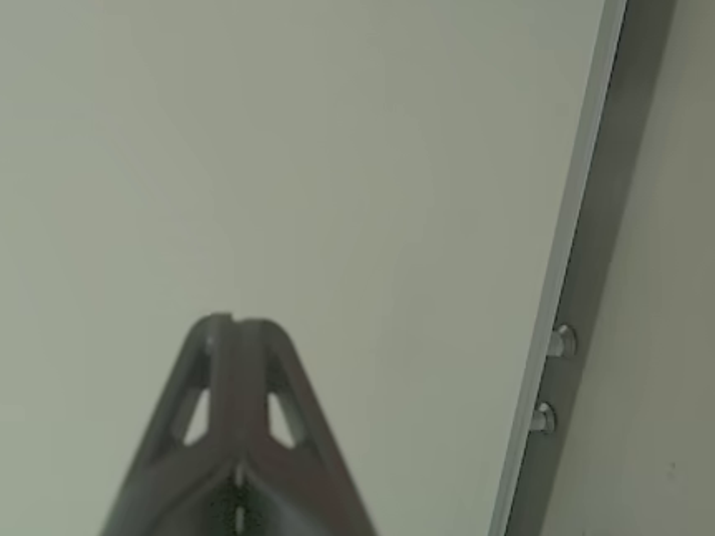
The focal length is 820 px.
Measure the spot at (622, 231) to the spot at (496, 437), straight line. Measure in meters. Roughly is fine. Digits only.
0.25
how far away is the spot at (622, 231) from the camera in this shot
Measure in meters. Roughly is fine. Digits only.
0.86
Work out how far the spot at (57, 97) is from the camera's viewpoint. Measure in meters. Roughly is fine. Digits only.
0.64
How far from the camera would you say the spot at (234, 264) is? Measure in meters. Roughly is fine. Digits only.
0.74
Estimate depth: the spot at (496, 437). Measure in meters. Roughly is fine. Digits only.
0.91
